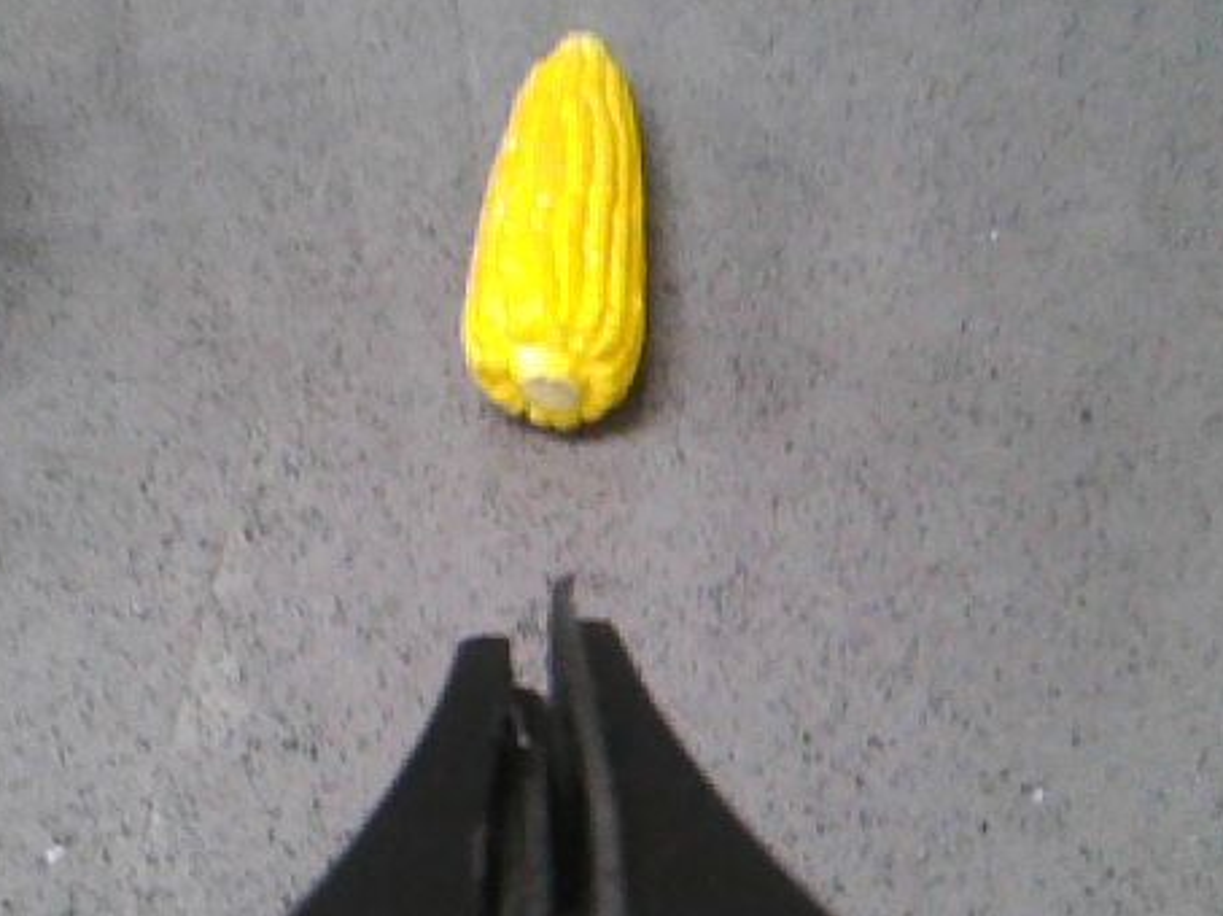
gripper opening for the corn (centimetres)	4.9
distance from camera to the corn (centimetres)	37.1
